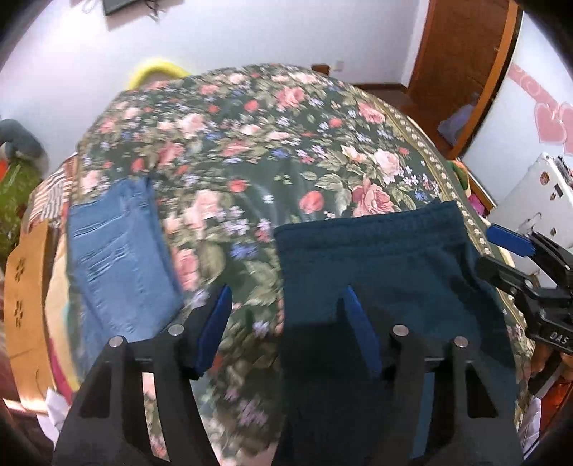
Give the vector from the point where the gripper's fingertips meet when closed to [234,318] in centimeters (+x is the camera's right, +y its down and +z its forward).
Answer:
(-4.5, 3.9, 4.4)

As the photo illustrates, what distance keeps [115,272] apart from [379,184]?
0.39 metres

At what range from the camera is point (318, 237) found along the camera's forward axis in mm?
173

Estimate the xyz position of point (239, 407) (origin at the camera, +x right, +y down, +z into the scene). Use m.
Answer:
(-0.039, 0.142, 0.133)

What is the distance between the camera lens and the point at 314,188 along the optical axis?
0.25m

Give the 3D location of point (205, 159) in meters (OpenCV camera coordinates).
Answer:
(-0.123, -0.108, 0.302)

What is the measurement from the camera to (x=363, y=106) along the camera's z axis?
1.150 ft

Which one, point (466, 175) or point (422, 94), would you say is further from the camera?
point (422, 94)

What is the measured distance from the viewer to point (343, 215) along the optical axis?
24.0cm

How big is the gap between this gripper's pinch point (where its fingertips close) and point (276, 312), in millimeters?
72

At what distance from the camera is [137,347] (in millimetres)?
60

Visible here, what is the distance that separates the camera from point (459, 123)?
1077 mm

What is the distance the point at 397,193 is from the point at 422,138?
17.0 centimetres

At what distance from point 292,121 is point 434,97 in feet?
6.34

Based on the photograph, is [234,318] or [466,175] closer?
[234,318]

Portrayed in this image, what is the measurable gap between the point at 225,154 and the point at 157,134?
0.605 feet

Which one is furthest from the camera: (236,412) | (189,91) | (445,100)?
(445,100)

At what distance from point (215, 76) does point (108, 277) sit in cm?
50.4

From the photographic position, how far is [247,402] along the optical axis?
0.14 m

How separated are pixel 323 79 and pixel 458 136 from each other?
4.608 feet

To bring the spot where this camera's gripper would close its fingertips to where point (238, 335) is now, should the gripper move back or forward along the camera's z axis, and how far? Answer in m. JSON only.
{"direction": "forward", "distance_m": 0.037}

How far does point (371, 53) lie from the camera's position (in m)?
1.26

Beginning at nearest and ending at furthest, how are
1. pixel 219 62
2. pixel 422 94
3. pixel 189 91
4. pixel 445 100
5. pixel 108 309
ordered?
pixel 108 309 < pixel 189 91 < pixel 219 62 < pixel 445 100 < pixel 422 94

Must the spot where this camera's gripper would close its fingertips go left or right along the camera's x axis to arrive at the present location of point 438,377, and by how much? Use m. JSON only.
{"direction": "right", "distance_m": 0.056}

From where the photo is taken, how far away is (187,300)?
7.20 inches

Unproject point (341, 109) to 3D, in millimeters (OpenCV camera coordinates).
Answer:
(98, -222, 347)

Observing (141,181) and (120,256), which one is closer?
(120,256)
